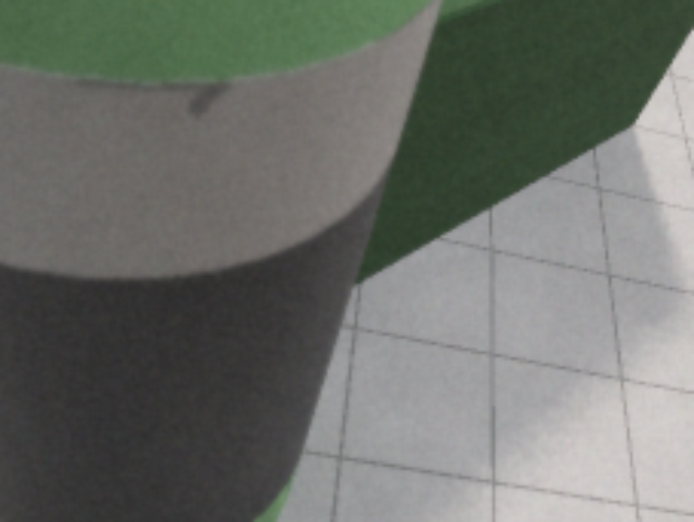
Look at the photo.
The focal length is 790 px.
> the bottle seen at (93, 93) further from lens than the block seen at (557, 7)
No.
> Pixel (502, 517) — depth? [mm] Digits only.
128
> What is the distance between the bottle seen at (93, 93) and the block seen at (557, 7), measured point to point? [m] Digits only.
0.105
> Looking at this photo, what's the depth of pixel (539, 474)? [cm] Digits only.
13.5
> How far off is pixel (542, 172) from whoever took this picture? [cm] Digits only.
18.2
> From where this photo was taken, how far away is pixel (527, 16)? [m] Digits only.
0.126
